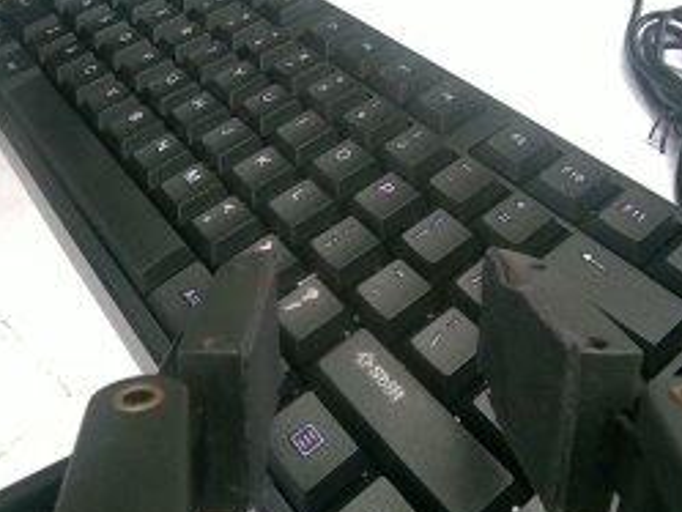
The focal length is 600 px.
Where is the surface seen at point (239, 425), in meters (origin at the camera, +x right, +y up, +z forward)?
(-0.012, -0.021, 0.072)

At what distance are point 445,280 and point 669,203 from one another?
0.207 ft

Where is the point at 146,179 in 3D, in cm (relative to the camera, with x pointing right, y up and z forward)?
(-5.8, 2.3, 17.7)

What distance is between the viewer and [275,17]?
0.745 ft

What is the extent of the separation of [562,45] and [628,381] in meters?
0.20

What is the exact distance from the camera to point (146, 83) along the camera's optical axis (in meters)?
0.21

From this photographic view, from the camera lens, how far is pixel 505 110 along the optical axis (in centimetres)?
18.3

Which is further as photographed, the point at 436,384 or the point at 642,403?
the point at 436,384

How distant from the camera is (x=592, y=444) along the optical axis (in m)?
0.07

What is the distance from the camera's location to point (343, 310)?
14.0 cm

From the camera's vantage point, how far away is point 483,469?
116mm

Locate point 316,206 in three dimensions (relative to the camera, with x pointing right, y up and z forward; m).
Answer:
(-0.007, 0.013, 0.160)

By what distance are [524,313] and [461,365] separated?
49mm

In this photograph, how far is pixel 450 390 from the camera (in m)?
0.13

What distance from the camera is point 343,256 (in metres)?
0.15

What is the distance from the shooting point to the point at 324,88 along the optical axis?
0.633 feet

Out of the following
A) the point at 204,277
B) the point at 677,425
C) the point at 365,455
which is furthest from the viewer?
the point at 204,277

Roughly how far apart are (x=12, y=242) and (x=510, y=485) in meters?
0.17

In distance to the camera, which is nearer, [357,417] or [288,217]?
[357,417]

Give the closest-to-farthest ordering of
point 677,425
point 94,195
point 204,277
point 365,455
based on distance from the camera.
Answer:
point 677,425, point 365,455, point 204,277, point 94,195

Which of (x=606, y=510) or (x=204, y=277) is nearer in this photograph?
(x=606, y=510)

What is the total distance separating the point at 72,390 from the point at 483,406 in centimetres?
10.5
